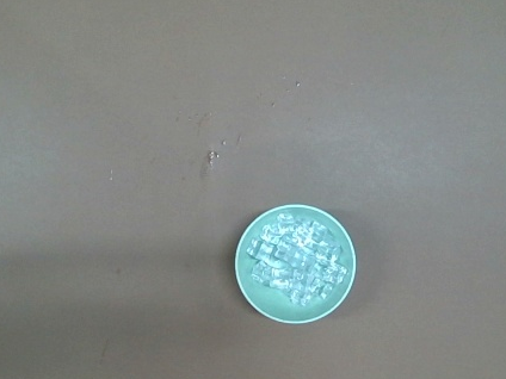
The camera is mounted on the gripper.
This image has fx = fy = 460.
(1) Does the bowl measure less than 30 centimeters from side to side? Answer yes or no.
Solution: Yes
